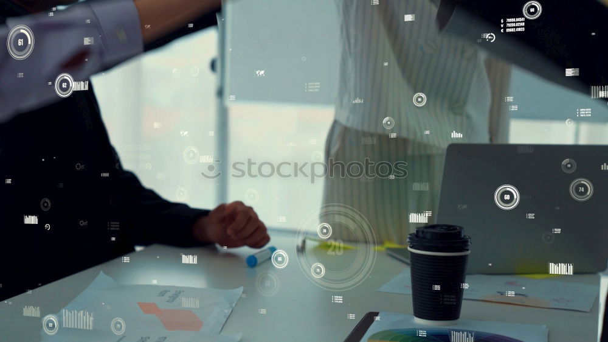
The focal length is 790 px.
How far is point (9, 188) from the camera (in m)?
1.34
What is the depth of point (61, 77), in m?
1.29
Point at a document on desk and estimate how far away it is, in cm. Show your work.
Location: (513, 291)
Edges: (382, 286), (597, 295)
Span in pixels = √((597 - 382)² + (295 - 286)²) = 215 px
True span ≈ 31.0 cm
Distance = focal length × true span / span in pixels = 790 × 31.0 / 215 = 113.9 cm
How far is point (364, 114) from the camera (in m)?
1.17
